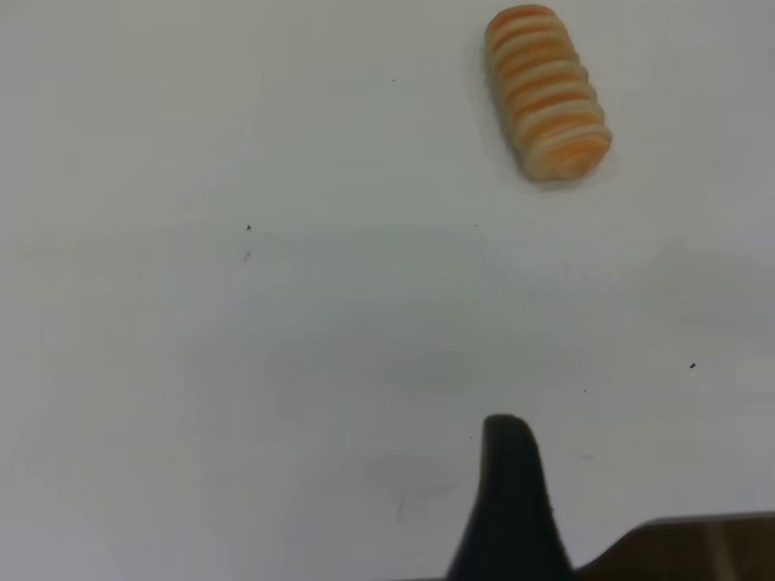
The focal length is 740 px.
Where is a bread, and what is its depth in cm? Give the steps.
Position in the image: (547, 92)
Edges: (497, 110), (587, 77)
Size in the image = √((587 − 497)² + (110 − 77)²) = 96 px
True size ≈ 6.5 cm
Depth = focal length × true size ÷ size in the image = 740 × 6.5 ÷ 96 = 50.1 cm
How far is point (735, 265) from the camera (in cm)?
49.6
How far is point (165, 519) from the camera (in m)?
0.41
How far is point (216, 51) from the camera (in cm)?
58.6
